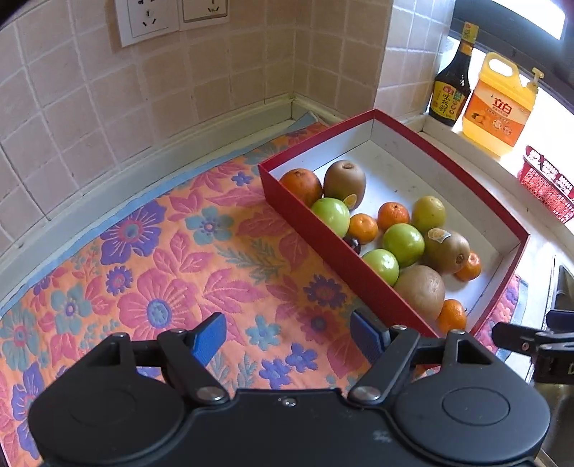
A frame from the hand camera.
- What's the depth to the spot at pixel <345, 300>? Use a full sentence.
- Relative to the camera, the spot at pixel <345, 300> sits at a depth of 28.9 centimeters.
- What's the depth to the spot at pixel <267, 27>? Use a full sentence.
- Relative to the camera, the spot at pixel <267, 27> sits at a depth of 34.8 centimeters.
- What's the depth to the spot at pixel <323, 298>? Use a full sentence.
- Relative to the camera, the spot at pixel <323, 298> sits at a depth of 29.0 centimeters.
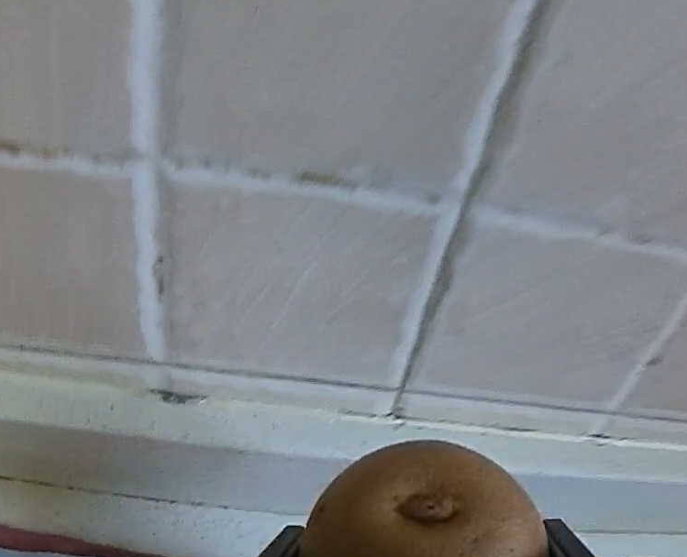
- What's the depth to the spot at pixel <659, 333>? Use a full sentence.
- Relative to the camera, the spot at pixel <659, 333> sits at a depth of 19.3 centimeters.
- What's the depth to the spot at pixel <414, 394>? Use a full sentence.
- Relative to the camera, the spot at pixel <414, 394> sits at a depth of 21.6 centimeters.
- What's the depth to the spot at pixel <658, 285>? Use a full sentence.
- Relative to the camera, the spot at pixel <658, 285> sits at a depth of 17.8 centimeters.
